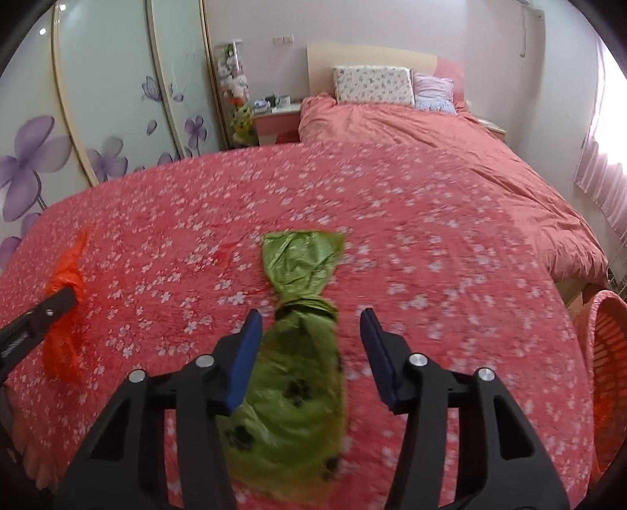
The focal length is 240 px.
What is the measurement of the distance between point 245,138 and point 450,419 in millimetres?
2361

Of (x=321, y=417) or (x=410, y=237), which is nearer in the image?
(x=321, y=417)

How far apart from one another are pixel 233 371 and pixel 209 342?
0.09 meters

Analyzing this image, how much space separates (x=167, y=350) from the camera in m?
0.14

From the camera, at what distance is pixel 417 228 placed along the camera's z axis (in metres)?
0.21

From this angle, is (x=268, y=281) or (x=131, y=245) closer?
(x=268, y=281)

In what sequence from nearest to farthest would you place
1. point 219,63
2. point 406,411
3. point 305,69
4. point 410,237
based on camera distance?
point 406,411
point 410,237
point 219,63
point 305,69

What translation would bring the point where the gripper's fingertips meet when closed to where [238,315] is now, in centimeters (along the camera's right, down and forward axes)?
(-5.3, 0.5, 3.2)

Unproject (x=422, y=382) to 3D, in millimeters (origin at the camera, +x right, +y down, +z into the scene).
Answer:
(35, 40, 63)

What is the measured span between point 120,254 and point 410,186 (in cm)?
35.3

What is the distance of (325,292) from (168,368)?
126mm

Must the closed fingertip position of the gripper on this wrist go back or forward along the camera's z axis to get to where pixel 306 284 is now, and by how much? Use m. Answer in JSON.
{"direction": "forward", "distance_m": 0.040}

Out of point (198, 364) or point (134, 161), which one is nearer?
point (198, 364)

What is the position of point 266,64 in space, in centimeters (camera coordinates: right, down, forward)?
(-42.0, -174.4, 164.0)

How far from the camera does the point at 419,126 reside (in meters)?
1.28

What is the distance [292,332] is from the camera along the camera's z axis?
0.13 meters

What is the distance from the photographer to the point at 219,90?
1.73 m

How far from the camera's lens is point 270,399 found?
0.12 m

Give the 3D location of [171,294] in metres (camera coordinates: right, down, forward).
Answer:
(-0.118, 0.031, 0.175)

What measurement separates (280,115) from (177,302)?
6.327 feet

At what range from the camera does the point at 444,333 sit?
0.14 meters

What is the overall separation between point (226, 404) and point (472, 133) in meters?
1.88

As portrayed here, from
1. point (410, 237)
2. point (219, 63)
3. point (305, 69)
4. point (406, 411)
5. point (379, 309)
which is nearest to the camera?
point (406, 411)

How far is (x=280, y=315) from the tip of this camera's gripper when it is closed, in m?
0.03

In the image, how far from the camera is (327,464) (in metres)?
0.09

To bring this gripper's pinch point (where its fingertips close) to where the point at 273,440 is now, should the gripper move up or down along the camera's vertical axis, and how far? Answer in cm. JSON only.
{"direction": "down", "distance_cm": 5.9}

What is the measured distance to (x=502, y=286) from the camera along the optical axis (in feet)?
0.52
